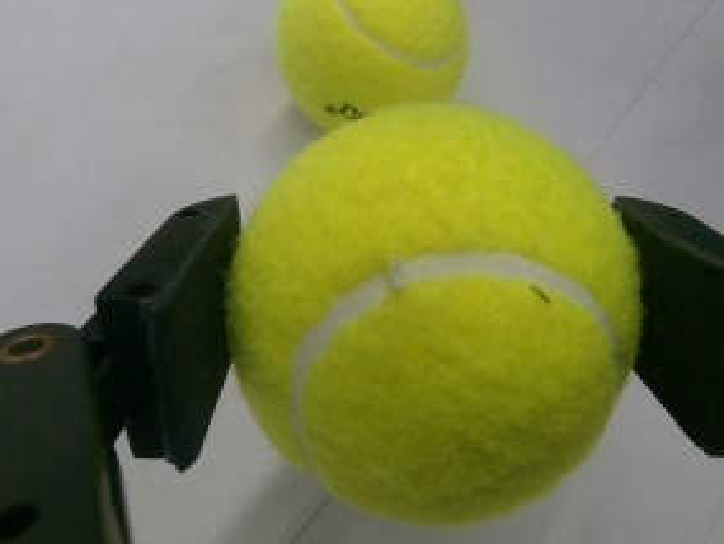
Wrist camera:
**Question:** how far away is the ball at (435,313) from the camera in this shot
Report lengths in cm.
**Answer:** Estimated at 7.2 centimeters.

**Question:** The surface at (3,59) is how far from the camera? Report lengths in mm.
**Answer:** It's 217 millimeters away.

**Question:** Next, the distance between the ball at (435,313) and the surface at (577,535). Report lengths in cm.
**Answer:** 11.1 centimeters

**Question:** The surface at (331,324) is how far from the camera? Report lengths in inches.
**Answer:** That's 3.1 inches.

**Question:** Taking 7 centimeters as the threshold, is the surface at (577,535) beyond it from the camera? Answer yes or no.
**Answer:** Yes

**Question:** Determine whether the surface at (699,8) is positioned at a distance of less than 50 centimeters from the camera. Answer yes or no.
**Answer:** Yes

